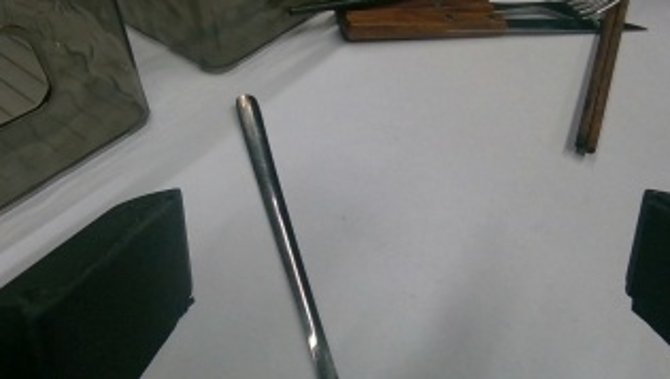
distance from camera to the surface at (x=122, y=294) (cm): 7.1
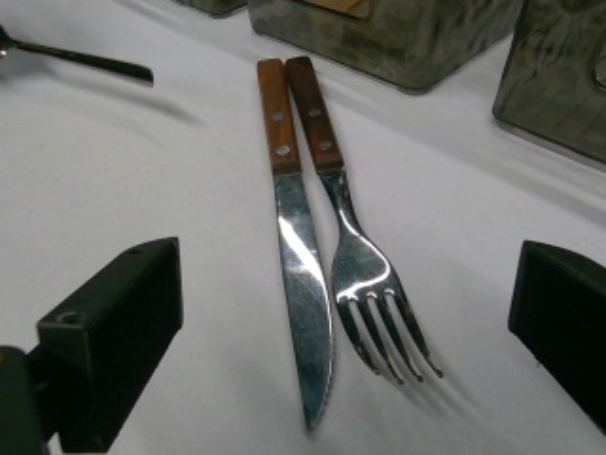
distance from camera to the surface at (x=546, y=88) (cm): 17.0
